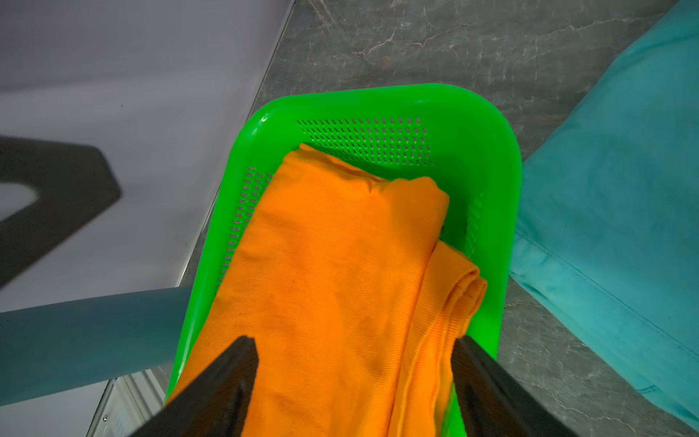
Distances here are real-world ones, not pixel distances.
The distance from the spot at (489,77) to the spot at (513,183) is 15.9 cm.
The distance from the camera to the spot at (246,61) is 43.8 cm.
Between the spot at (465,358) and the spot at (489,77), the nearer to the camera turns out to be the spot at (465,358).
The spot at (513,183) appears at a camera distance of 13.9 cm.
Of the spot at (334,279) and the spot at (62,128), the one sitting further away is the spot at (62,128).
The spot at (411,159) appears at a camera distance of 21.9 cm.
Straight-line distance, the spot at (62,128) to the spot at (334,279): 38.6 cm.
